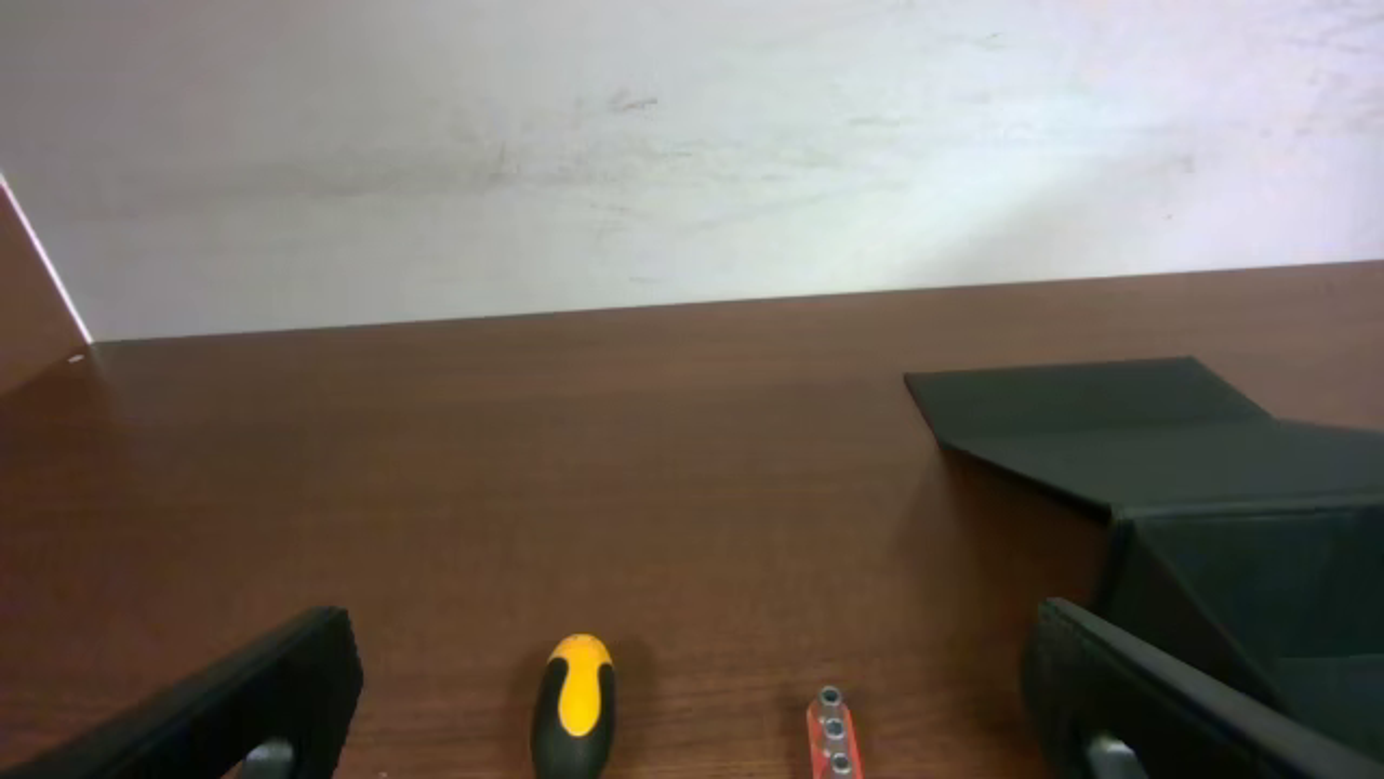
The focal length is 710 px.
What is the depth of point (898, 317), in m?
0.58
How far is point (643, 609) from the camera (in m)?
0.32
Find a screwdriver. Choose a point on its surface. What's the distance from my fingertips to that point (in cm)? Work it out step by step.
Where the fingertips would meet: pixel (686, 640), depth ≈ 9.5 cm
Screwdriver: pixel (574, 713), depth ≈ 24.4 cm
Ahead = object depth - fingertip depth = 24.4 - 9.5 = 14.9 cm
Right of the fingertips ≈ -4.1 cm
Down from the fingertips ≈ 7.8 cm
Straight-line distance = √(ahead² + right² + down²) = √(14.9² + (-4.1)² + 7.8²) = 17.3 cm
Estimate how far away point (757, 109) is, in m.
0.55
